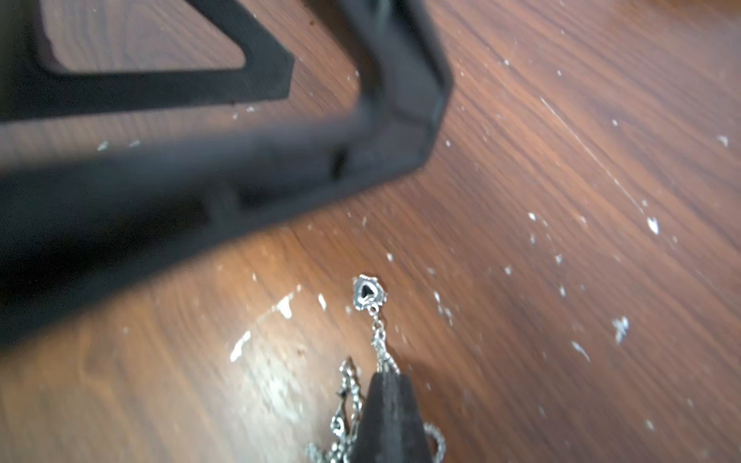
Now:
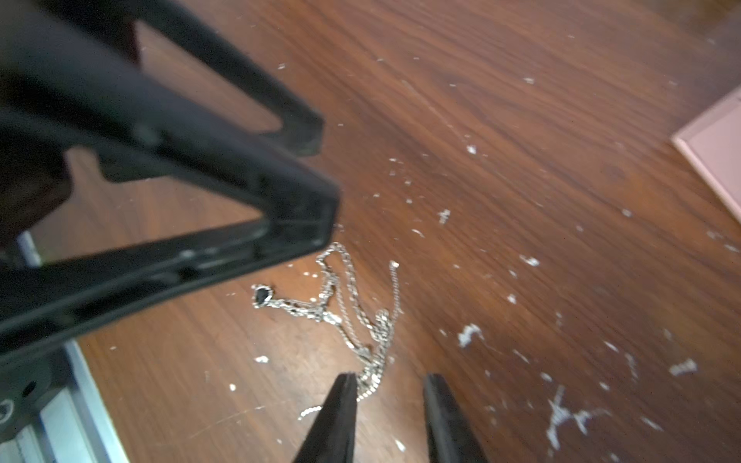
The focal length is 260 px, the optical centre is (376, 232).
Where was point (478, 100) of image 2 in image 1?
[654, 152]
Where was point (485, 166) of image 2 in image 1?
[677, 256]
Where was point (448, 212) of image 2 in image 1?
[627, 322]
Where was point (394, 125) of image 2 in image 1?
[532, 162]
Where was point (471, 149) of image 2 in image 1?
[653, 226]
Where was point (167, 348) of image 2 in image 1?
out of view
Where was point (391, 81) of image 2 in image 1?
[524, 96]
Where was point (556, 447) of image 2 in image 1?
out of view
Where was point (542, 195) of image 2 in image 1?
out of view
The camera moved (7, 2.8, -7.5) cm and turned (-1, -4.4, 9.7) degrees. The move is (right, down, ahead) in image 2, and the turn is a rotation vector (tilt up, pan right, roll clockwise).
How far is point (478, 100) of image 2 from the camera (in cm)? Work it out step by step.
Same point in image 1: (654, 152)
Lens distortion: small, but non-square pixels can throw off triangulation
Depth ≈ 20.1 cm
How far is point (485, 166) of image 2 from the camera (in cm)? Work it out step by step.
Same point in image 1: (677, 256)
Lens distortion: small
Corrected for the turn = (677, 256) rotated by (1, 4.4, -9.7) degrees = (728, 196)
Shift in x = 728 - 485 = 243 px
Pixels from centre = 728 - 376 = 352 px
Depth = (focal length × move right - pixels from centre × move ahead) / shift = (260 × 7 - 352 × (-7.5)) / 243 = (1820 - (-2640)) / 243 = 4460 / 243 = 18.4 cm
